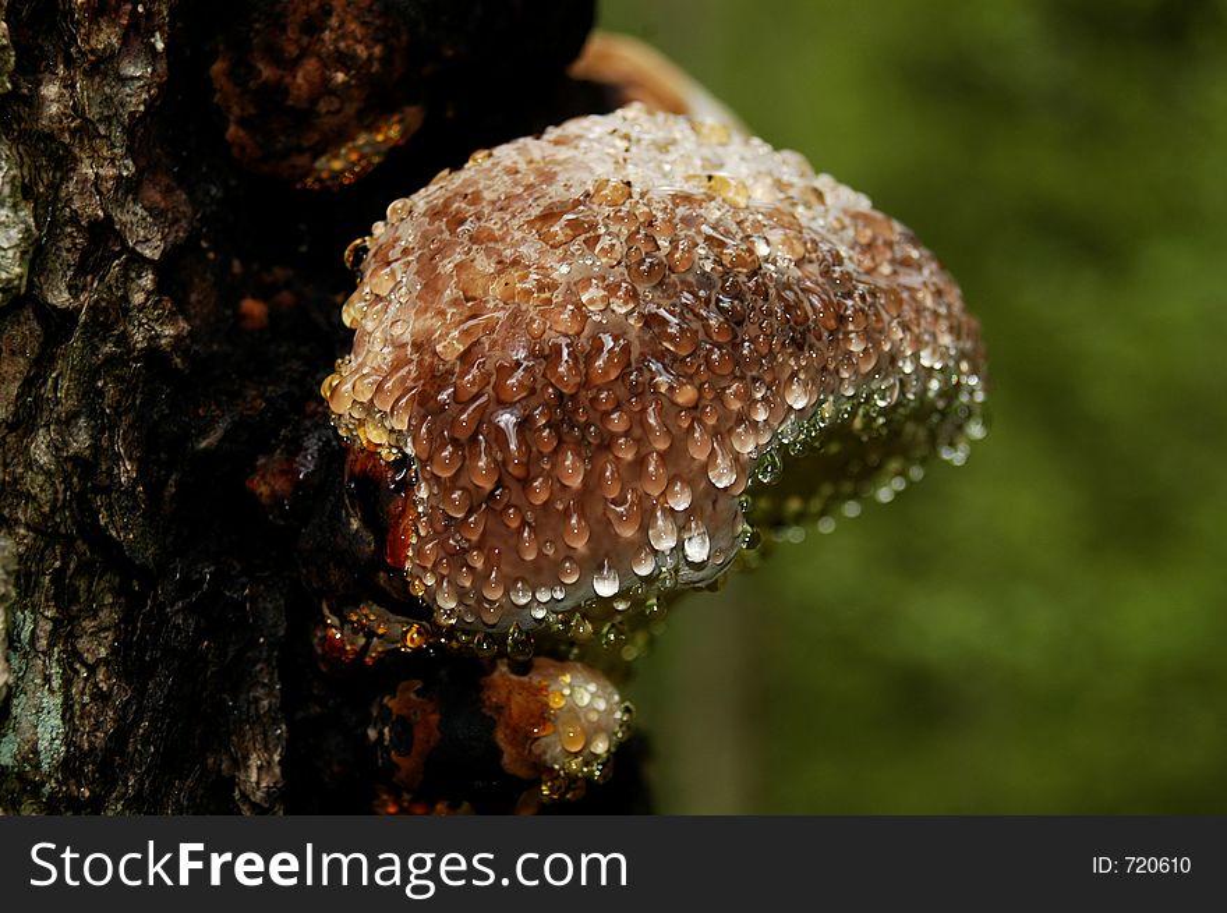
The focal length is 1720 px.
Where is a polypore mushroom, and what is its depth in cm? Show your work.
Pixel: (635, 357)
Opposite edges: (345, 435), (947, 279)
Size in pixels = sqrt((947 - 345)^2 + (435 - 279)^2) = 622 px
Physical size: about 8.5 cm
Distance from the camera = focal length * physical size / size in pixels = 1720 * 8.5 / 622 = 23.5 cm
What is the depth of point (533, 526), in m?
0.229
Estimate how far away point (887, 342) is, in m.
0.251
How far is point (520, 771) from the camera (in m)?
0.253
